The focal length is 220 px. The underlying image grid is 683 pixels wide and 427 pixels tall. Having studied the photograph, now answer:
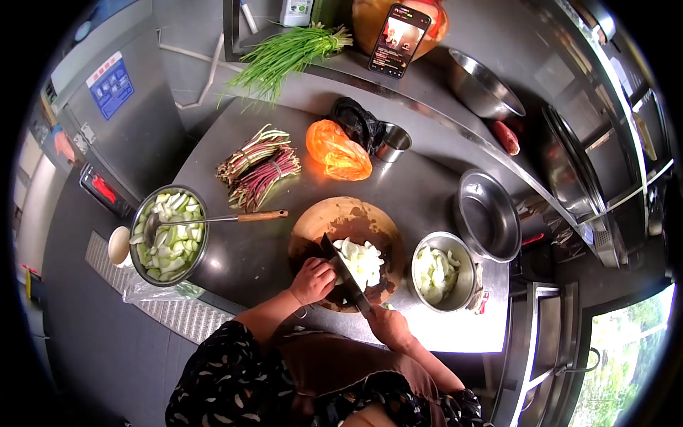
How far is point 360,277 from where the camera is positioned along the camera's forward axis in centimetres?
56.0

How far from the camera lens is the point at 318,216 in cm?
61.3

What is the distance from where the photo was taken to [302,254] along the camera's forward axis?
0.555 metres

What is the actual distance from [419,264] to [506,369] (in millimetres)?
1091

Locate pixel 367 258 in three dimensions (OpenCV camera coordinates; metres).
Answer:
(0.057, 0.090, 0.587)

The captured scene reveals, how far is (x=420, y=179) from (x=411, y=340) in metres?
0.630

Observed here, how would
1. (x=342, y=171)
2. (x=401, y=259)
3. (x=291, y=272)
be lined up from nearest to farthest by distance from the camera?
(x=291, y=272), (x=401, y=259), (x=342, y=171)

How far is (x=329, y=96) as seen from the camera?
0.718 m

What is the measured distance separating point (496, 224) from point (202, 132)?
149.4 centimetres

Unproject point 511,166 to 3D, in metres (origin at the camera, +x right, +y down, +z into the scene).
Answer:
(0.407, -0.145, 0.412)

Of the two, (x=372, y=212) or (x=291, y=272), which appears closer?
(x=291, y=272)

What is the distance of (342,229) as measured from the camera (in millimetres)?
620

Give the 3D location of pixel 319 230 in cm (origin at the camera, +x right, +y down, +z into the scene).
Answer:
(-7.6, 1.5, 59.8)

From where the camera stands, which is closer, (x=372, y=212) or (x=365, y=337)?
(x=365, y=337)

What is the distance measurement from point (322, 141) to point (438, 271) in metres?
0.556

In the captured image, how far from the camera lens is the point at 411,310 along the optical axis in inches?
24.96

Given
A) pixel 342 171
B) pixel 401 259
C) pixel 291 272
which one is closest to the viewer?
pixel 291 272

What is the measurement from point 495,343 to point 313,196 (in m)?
0.946

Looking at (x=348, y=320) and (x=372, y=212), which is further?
(x=372, y=212)

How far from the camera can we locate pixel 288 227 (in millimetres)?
612

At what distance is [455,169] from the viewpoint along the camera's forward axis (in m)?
0.908

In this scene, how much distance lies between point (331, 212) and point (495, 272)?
757 mm

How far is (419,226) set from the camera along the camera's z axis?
0.747 meters
